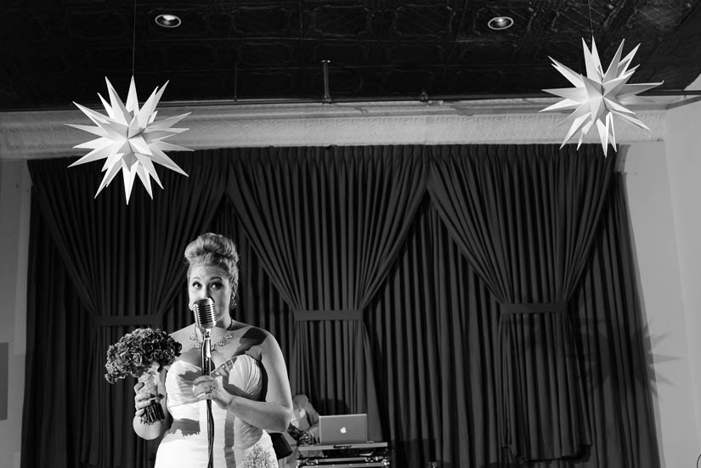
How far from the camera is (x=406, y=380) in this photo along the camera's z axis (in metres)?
7.08

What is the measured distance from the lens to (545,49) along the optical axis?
6.54 metres

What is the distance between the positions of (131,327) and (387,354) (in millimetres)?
2340

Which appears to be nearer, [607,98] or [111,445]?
[607,98]

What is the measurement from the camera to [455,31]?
6133mm

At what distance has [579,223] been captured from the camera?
7.31 m

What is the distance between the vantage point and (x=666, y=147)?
7598 mm

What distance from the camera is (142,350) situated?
10.1 ft

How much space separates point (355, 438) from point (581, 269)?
266 cm

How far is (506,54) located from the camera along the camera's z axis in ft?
21.7

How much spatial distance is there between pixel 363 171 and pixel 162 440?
4.30 metres

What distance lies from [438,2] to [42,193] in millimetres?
4003

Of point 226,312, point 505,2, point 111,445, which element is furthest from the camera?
point 111,445

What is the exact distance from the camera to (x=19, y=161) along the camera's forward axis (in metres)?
7.36

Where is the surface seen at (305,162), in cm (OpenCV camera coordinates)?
(-43, -68, 739)

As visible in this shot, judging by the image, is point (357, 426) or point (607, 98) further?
point (357, 426)

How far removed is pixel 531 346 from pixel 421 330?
996 mm

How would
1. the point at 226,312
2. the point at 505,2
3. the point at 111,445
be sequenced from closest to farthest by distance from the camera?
1. the point at 226,312
2. the point at 505,2
3. the point at 111,445

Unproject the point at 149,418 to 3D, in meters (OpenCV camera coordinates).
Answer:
(-0.80, 0.73, 3.10)

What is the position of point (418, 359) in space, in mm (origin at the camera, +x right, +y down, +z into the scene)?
(618, 1144, 7098)

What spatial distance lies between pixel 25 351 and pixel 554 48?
5.36 metres

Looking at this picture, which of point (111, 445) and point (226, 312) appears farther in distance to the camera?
point (111, 445)

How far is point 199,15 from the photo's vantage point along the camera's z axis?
5781 mm
